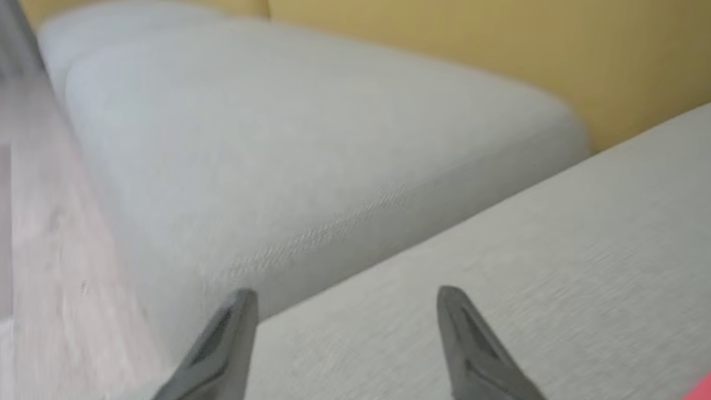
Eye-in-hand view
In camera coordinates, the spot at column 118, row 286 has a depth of 900 millimetres.
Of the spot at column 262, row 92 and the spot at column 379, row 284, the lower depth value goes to the spot at column 379, row 284.
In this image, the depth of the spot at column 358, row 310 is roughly 273 millimetres.
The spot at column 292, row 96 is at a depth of 630 millimetres.
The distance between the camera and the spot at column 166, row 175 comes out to 513 millimetres.
